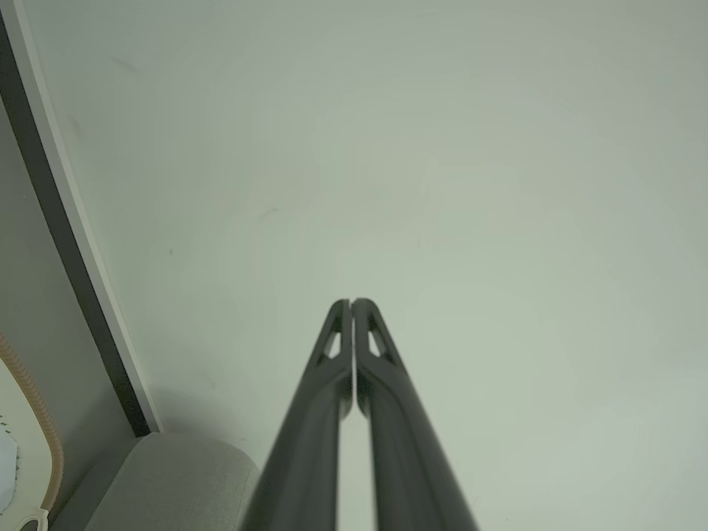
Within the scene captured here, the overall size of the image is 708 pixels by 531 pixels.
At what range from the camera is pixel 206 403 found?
0.774m

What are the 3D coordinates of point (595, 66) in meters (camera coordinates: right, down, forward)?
(0.326, -0.270, 0.491)

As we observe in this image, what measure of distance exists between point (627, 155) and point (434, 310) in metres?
0.380

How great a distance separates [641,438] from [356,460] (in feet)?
2.204

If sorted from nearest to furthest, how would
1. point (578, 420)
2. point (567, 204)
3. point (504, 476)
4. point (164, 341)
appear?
point (567, 204)
point (164, 341)
point (578, 420)
point (504, 476)

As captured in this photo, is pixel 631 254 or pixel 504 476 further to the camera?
pixel 504 476

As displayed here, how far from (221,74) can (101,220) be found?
31.8cm

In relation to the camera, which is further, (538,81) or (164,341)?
(164,341)

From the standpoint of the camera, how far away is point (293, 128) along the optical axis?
52.2 centimetres

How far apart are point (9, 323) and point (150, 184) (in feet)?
0.977

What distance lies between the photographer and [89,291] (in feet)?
2.091

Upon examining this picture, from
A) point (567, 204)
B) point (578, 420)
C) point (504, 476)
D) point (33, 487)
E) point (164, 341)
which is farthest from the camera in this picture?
point (504, 476)

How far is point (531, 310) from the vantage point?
66.5 centimetres

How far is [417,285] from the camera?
2.104 feet

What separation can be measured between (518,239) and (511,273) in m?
0.063

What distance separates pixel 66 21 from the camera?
1.492ft

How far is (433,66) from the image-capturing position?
49.1cm

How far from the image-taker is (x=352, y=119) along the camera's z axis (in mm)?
518

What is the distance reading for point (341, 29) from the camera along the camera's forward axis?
18.46 inches

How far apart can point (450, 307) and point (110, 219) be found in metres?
0.608

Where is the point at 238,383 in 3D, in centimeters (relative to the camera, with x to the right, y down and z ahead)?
(-24.6, 25.2, 74.7)

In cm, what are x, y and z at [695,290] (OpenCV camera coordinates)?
(61.5, 4.5, 63.7)
